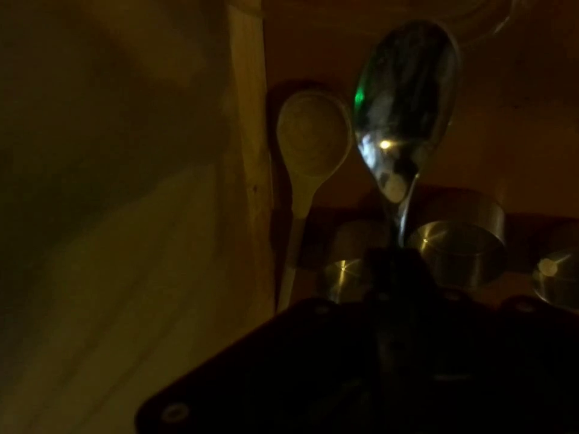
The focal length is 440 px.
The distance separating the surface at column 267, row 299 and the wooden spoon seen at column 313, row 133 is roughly 9 inches.
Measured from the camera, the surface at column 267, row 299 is 18 inches away.
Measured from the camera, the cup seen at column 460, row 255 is 13 inches away.
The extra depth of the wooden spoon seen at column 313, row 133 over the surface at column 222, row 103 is 2 inches.
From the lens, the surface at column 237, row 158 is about 11 inches away.
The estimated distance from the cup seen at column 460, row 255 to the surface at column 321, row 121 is 6 inches.
